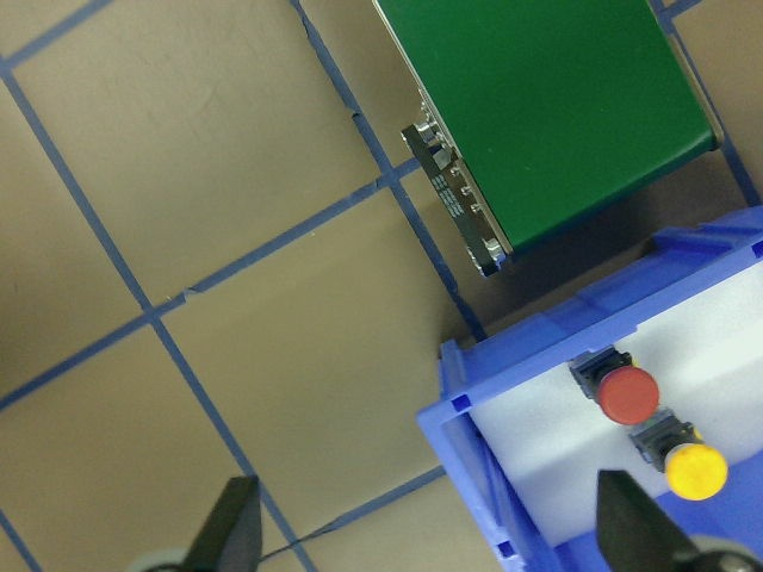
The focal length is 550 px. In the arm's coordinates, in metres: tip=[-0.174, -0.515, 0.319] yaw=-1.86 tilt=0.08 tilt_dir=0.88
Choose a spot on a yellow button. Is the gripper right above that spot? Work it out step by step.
Yellow button: at (695, 467)
Going straight down, the gripper lands at: (425, 322)
Offset right in the image: about 0.199 m
Offset up in the image: about -0.102 m
Image right, in the arm's axes = (cos(yaw), sin(yaw)) = (cos(-1.86), sin(-1.86)) = (-0.285, -0.958)
Image up, in the arm's axes = (-sin(yaw), cos(yaw)) = (0.958, -0.285)
Move = offset right * image right + offset up * image up = 0.199 * (-0.285, -0.958) + (-0.102) * (0.958, -0.285) = (-0.154, -0.162) m
Goal = tip + move = (-0.174, -0.515) + (-0.154, -0.162) = (-0.328, -0.677) m
Length of the move = sqrt((-0.154)^2 + (-0.162)^2) = 0.224 m
Lined up (within 0.02 m)? 0.224 >= 0.02, so no
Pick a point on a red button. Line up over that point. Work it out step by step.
Red button: at (628, 392)
Going straight down, the gripper lands at: (425, 322)
Offset right in the image: about 0.150 m
Offset up in the image: about -0.044 m
Image right, in the arm's axes = (cos(yaw), sin(yaw)) = (cos(-1.86), sin(-1.86)) = (-0.285, -0.958)
Image up, in the arm's axes = (-sin(yaw), cos(yaw)) = (0.958, -0.285)
Move = offset right * image right + offset up * image up = 0.150 * (-0.285, -0.958) + (-0.044) * (0.958, -0.285) = (-0.085, -0.131) m
Goal = tip + move = (-0.174, -0.515) + (-0.085, -0.131) = (-0.259, -0.646) m
Length of the move = sqrt((-0.085)^2 + (-0.131)^2) = 0.156 m
Already lined up (within 0.02 m)? 0.156 >= 0.02, so no
